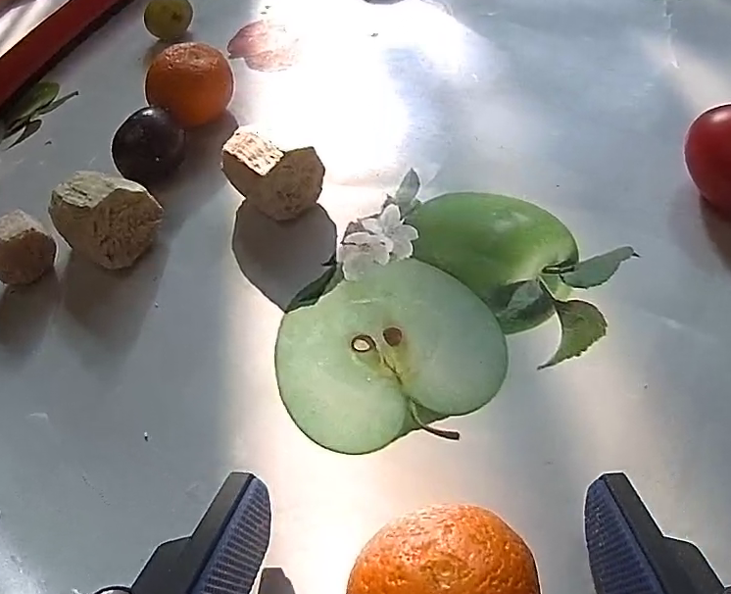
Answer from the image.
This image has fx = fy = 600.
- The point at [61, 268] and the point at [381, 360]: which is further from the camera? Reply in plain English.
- The farther one is the point at [61, 268].
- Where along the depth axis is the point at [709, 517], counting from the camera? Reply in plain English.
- Looks like 4 inches.
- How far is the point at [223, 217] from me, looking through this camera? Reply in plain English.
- 8 inches, roughly.
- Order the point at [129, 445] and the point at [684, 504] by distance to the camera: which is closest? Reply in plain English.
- Going with the point at [684, 504].
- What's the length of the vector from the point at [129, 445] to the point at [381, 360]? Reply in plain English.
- Estimated: 3 inches.
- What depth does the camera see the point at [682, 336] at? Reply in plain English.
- Estimated at 5 inches.
